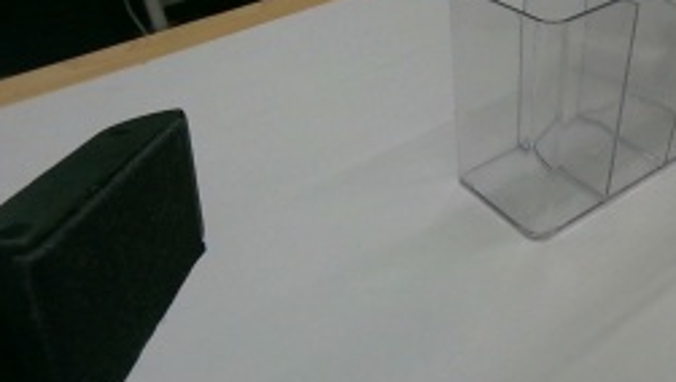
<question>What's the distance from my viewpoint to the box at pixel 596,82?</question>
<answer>Roughly 21 cm from the viewpoint.</answer>
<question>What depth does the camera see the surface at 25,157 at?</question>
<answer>About 37 cm from the camera.</answer>
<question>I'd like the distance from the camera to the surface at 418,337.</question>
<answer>Its depth is about 22 cm.</answer>
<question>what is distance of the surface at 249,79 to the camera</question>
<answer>I'd say 41 cm.</answer>
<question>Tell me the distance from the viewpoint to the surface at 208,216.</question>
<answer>I'd estimate 30 cm.</answer>
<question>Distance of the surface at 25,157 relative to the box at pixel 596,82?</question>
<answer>About 33 cm, straight-line.</answer>
